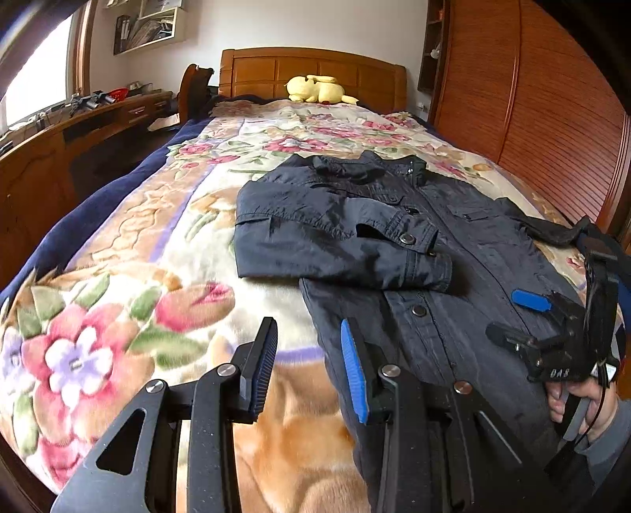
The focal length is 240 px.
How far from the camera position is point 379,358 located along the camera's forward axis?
8.4 centimetres

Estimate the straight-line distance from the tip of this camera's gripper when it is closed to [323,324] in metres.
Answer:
0.055

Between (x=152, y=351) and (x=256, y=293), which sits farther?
(x=256, y=293)

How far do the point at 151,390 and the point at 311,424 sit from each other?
0.104m

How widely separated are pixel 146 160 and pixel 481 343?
0.847m

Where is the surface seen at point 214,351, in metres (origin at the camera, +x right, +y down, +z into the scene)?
(-0.074, 0.068, 0.171)

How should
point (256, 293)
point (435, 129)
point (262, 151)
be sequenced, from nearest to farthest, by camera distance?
point (256, 293) → point (262, 151) → point (435, 129)

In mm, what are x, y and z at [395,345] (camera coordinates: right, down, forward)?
(72, 69, 187)

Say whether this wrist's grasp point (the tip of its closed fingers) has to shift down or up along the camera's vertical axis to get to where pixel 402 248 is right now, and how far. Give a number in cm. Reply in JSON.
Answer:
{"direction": "up", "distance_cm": 5.1}

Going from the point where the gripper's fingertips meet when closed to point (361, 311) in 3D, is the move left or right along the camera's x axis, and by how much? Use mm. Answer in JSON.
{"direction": "right", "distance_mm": 46}

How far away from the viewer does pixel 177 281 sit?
23.6cm

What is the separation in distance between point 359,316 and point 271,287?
0.095 m

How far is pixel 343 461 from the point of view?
10.6 centimetres

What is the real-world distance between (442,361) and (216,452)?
18.9 centimetres

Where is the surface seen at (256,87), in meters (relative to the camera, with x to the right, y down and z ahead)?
(-0.379, -1.258, 1.372)

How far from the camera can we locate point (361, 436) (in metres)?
0.107

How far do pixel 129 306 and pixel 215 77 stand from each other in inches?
74.12

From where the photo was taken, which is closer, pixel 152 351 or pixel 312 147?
pixel 152 351

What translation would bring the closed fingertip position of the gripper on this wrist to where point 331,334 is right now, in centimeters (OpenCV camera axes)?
(1.6, 1.7, 4.4)

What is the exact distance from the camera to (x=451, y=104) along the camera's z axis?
1.156 m

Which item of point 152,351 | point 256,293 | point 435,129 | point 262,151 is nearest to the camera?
point 152,351

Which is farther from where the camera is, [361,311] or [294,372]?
[361,311]

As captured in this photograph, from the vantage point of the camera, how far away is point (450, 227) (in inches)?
14.43

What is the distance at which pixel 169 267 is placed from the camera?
25.2 centimetres

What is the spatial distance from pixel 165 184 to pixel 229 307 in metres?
0.376

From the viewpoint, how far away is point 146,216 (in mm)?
331

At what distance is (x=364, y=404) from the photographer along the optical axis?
0.064 metres
